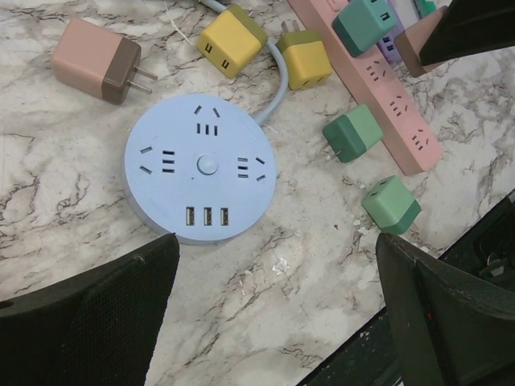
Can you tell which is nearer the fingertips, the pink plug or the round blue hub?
the round blue hub
